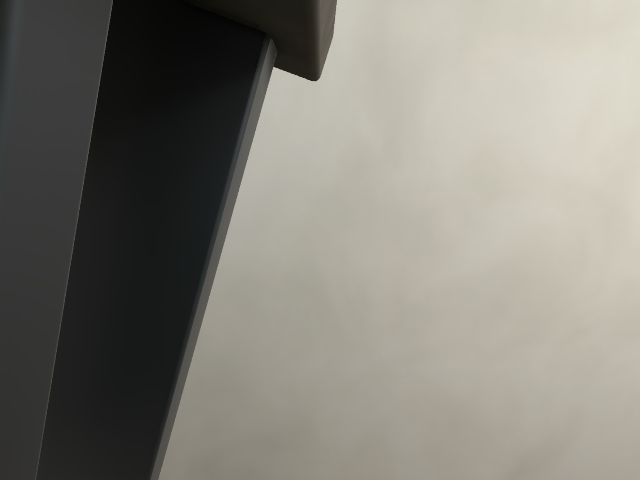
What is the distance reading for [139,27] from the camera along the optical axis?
261mm

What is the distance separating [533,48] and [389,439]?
117.9cm

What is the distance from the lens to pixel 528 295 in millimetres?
938

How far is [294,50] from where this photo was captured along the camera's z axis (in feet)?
0.93

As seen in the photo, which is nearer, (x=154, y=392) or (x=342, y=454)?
(x=154, y=392)

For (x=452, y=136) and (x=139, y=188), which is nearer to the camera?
(x=139, y=188)

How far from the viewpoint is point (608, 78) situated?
79.6 cm

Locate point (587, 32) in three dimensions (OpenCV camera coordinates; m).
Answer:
(0.633, -0.491, 0.772)

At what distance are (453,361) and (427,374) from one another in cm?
8.8

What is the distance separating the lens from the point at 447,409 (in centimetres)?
103.4

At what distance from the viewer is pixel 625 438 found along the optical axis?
1.06m

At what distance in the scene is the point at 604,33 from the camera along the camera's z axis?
0.77 meters

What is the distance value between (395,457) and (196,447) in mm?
658

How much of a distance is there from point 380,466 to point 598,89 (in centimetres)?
126.0

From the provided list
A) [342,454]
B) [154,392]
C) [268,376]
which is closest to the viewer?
[154,392]

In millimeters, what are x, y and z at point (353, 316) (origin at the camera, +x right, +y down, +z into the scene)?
(98, 224, 955)

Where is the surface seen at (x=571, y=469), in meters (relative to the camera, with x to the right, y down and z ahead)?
(0.843, 0.769, 1.092)

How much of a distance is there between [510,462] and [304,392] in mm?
735

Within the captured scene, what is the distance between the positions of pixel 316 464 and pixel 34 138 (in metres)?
1.25

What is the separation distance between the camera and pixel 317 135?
0.83m

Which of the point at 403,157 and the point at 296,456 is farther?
the point at 296,456

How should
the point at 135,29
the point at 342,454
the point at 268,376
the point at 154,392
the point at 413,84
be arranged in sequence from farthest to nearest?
the point at 342,454, the point at 268,376, the point at 413,84, the point at 154,392, the point at 135,29

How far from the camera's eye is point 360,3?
0.76 meters
